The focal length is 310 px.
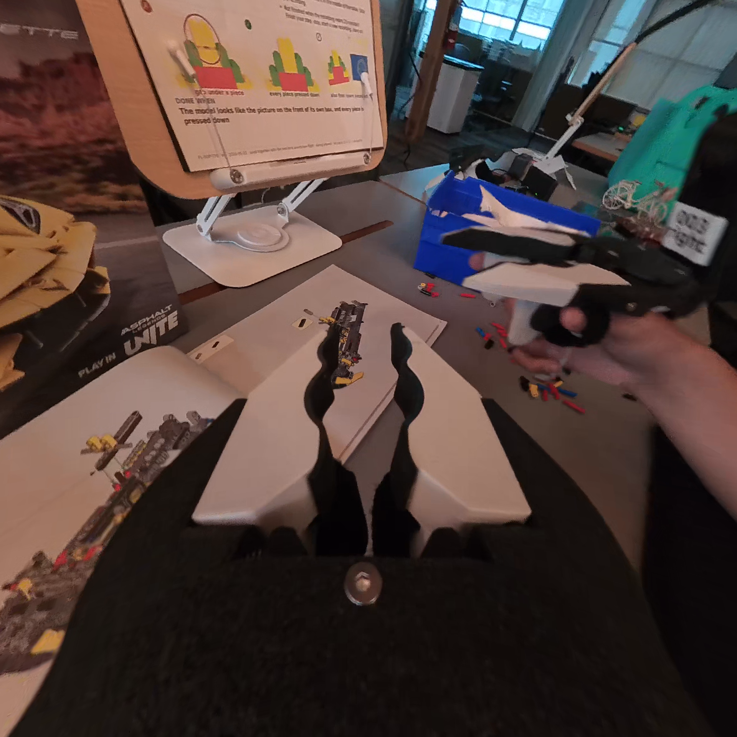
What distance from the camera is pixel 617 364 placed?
258mm

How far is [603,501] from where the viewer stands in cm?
29.3

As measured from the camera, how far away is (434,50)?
10.815ft

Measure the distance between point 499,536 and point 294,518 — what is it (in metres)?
0.042

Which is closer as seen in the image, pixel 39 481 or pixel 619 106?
pixel 39 481

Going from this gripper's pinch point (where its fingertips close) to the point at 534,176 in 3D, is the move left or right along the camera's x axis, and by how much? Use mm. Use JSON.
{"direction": "right", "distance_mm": 498}

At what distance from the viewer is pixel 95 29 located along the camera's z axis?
8.35 inches

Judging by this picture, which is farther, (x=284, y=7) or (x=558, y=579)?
(x=284, y=7)

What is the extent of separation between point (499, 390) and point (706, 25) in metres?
7.941

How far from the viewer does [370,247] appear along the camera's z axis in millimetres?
531

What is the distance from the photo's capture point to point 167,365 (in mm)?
265

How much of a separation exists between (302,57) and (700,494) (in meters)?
0.582

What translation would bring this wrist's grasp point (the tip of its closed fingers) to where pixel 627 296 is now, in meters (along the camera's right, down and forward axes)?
(0.154, -0.028, 0.031)

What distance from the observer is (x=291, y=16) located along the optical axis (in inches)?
11.91

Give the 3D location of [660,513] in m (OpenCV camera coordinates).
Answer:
(0.259, 0.129, 0.274)

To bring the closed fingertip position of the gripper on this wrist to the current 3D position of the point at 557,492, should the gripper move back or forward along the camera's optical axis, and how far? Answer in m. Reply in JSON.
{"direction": "back", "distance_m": 0.084}

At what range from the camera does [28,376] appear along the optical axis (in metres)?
0.221

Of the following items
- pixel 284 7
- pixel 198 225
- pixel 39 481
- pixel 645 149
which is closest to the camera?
pixel 39 481

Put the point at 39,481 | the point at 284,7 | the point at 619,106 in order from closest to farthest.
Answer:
the point at 39,481 < the point at 284,7 < the point at 619,106

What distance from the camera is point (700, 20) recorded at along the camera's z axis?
4.449 metres

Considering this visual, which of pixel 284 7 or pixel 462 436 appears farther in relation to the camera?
pixel 284 7

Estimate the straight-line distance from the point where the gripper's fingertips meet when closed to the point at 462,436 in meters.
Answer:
0.082

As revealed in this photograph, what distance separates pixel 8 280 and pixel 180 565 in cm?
24.4

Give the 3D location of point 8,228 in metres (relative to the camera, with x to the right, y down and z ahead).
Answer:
(-0.207, -0.081, 0.178)

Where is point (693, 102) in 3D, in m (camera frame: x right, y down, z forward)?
(1.147, -0.938, 1.090)

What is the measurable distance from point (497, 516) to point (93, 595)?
0.242 feet

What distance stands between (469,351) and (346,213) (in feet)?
1.259
